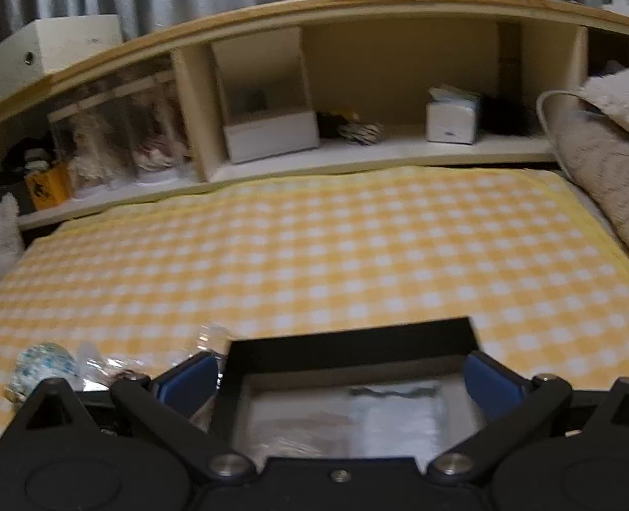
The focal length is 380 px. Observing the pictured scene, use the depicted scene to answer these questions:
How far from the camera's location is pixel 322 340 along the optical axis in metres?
0.295

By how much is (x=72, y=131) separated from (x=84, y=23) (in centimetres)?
24.7

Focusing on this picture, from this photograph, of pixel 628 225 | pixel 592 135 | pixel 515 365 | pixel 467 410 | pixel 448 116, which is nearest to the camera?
pixel 467 410

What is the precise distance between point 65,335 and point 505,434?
0.506 m

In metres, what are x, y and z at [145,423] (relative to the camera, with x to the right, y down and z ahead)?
(-0.036, 0.035, 0.069)

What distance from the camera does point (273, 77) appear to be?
738mm

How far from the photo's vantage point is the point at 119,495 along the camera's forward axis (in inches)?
1.78

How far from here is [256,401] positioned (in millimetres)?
321

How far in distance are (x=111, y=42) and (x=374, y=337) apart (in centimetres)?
88.1

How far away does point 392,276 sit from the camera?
0.422 m

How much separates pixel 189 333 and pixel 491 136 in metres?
0.638

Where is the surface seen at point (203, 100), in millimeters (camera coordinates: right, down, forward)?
(-204, -279, 631)

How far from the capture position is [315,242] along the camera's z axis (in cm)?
49.8

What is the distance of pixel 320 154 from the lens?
0.693 metres

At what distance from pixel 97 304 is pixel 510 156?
0.699m

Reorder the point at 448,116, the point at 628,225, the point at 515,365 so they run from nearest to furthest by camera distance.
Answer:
the point at 515,365, the point at 628,225, the point at 448,116

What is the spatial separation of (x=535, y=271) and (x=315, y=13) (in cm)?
47.2

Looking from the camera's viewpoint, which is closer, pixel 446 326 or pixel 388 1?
pixel 446 326

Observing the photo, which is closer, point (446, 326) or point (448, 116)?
point (446, 326)

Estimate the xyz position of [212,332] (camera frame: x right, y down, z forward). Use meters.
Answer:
(-0.109, 0.082, 0.393)

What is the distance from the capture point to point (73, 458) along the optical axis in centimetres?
5.2

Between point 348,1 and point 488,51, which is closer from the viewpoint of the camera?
point 348,1

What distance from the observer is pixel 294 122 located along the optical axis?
68.9cm
